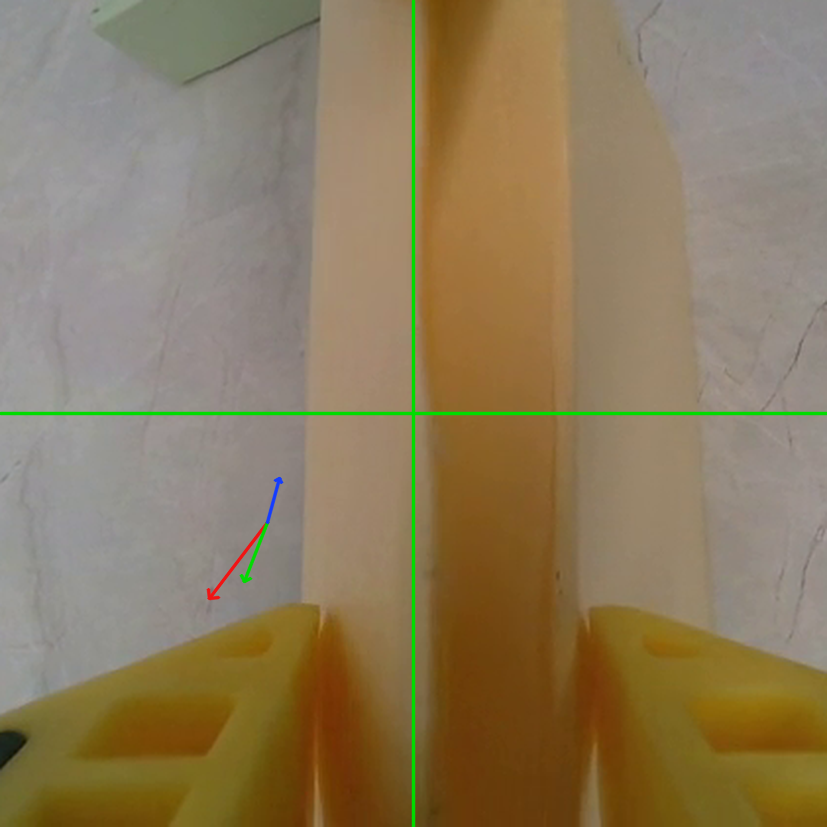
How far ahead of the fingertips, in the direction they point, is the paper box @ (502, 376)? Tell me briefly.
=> About 0.7 inches along the axis.
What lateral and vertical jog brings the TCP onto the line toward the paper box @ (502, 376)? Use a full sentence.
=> 0.2 inches to the right and 1.1 inches up should do it.
